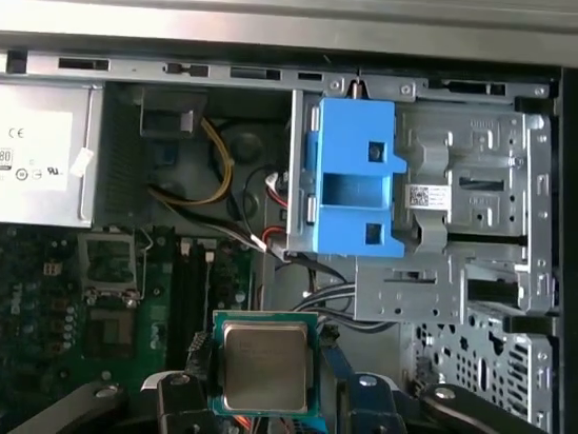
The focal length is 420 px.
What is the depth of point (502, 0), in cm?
22.3
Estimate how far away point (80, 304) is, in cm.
35.9
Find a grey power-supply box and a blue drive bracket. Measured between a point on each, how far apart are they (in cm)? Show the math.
Grey power-supply box: at (11, 152), depth ≈ 22.8 cm
Blue drive bracket: at (357, 162), depth ≈ 21.7 cm
Difference in the image plane ≈ 18.7 cm
Depth difference = 22.8 − 21.7 = 1.1 cm
Distance = √(difference in the image plane² + depth difference²) = √(18.7² + 1.1²) = 18.7 cm
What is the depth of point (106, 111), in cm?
23.8
